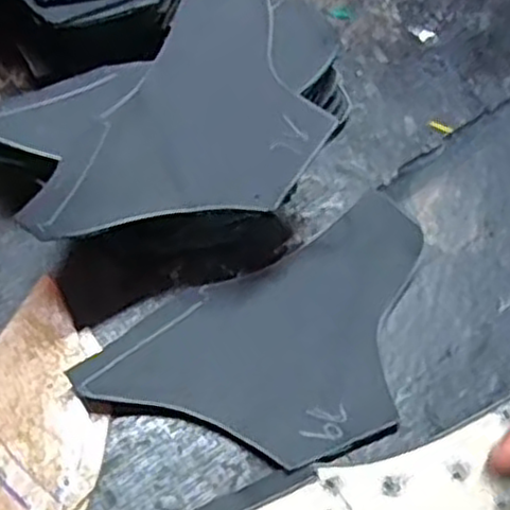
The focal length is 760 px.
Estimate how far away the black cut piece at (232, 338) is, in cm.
29.7
